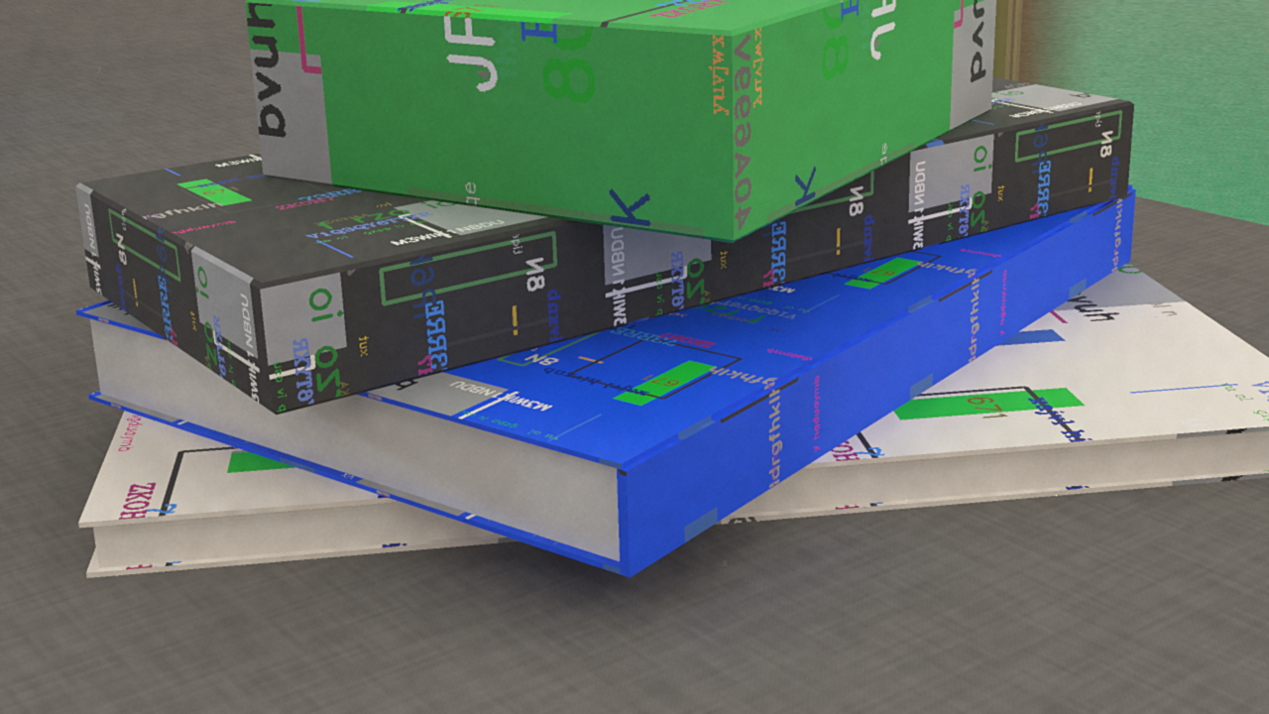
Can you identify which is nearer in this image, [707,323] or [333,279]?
[333,279]

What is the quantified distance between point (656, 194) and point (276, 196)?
84 millimetres

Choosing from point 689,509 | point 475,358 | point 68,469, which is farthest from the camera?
point 68,469

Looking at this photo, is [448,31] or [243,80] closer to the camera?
[448,31]

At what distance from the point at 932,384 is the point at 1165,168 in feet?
10.659

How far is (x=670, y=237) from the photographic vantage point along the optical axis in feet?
1.069

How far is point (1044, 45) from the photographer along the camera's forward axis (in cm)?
343.3

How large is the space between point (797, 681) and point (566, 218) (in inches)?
3.92

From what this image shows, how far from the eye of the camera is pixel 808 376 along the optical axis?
303 millimetres

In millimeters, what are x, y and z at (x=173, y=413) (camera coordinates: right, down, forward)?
(-93, 11, 338)

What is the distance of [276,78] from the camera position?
33.8 cm

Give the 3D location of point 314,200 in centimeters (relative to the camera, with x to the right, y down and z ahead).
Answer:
(-6.3, -3.1, 32.9)

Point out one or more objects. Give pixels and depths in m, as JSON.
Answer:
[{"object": "box", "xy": [529, 282], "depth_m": 0.309}]

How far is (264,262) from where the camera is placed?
11.40 inches

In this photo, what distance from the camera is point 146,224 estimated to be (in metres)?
0.318

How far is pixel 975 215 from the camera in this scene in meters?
0.376

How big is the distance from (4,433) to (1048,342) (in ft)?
0.754

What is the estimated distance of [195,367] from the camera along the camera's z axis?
32.8 cm
